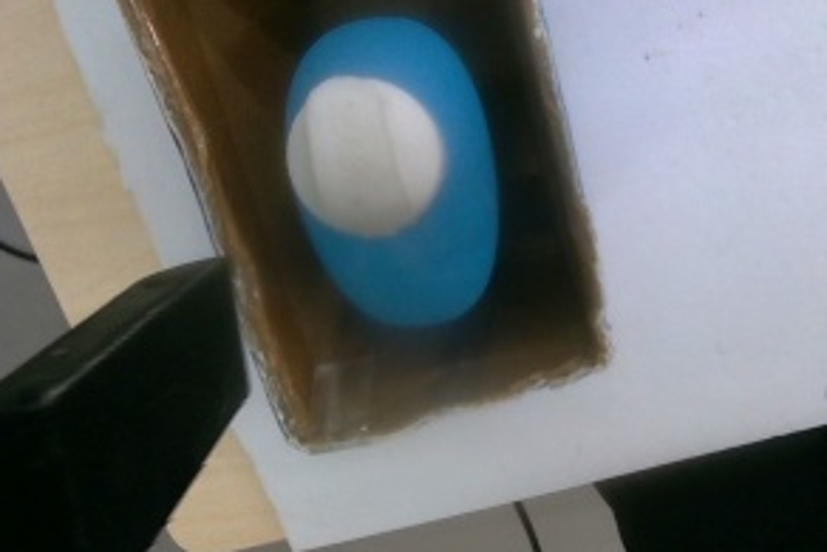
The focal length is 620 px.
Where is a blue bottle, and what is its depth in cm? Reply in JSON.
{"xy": [397, 176], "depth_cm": 12.4}
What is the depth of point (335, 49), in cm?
14.7
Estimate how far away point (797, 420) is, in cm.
34.3
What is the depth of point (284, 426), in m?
0.175
